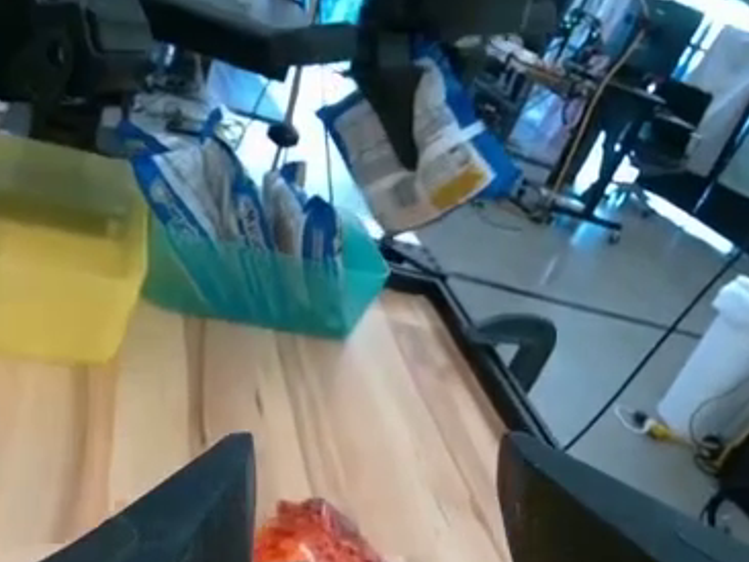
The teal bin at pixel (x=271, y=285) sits 38.4 cm from the gripper's fingertips.
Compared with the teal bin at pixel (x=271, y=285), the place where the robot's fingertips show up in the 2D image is lower.
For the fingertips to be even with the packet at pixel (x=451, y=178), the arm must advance 33.1 cm.
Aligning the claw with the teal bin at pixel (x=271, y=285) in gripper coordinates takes 4.9 cm left and 7.5 cm down.
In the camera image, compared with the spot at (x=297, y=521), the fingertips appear higher.
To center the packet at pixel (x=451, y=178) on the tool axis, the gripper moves 6.9 cm right and 0.6 cm up.
